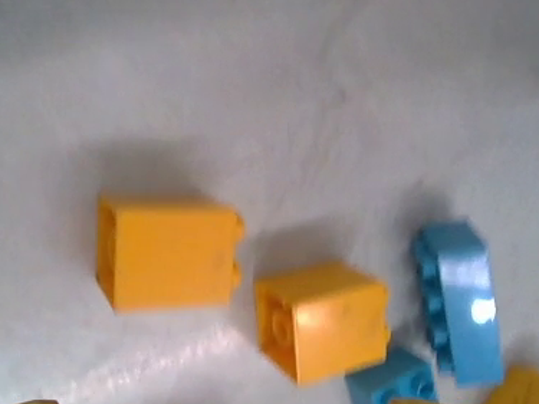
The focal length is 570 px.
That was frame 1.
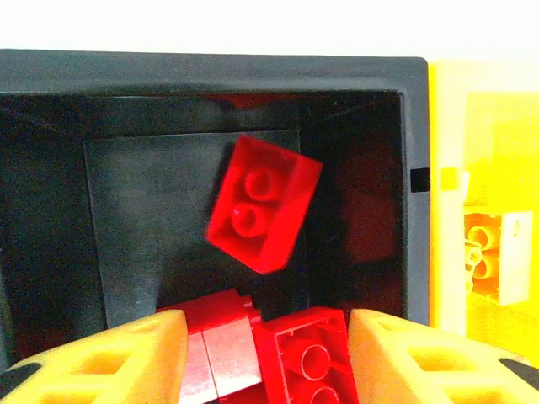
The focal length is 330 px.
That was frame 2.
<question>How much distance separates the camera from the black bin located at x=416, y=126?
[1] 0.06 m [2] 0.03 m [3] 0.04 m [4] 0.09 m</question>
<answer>[4] 0.09 m</answer>
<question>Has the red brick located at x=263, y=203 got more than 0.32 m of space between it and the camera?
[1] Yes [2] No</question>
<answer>[2] No</answer>
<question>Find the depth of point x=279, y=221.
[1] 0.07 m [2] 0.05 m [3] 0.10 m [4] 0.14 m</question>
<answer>[4] 0.14 m</answer>
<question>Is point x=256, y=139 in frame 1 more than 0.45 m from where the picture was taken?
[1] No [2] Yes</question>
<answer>[1] No</answer>
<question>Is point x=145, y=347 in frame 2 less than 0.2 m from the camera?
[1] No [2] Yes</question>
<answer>[2] Yes</answer>
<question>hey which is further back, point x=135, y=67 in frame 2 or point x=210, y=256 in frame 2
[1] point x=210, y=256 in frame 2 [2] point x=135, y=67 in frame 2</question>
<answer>[1] point x=210, y=256 in frame 2</answer>
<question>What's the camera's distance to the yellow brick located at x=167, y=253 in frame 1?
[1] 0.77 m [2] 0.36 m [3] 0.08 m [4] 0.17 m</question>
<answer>[4] 0.17 m</answer>
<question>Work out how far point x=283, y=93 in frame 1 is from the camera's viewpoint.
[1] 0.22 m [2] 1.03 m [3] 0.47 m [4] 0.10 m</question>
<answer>[1] 0.22 m</answer>
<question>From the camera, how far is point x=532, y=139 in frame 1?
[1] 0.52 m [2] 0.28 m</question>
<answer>[2] 0.28 m</answer>
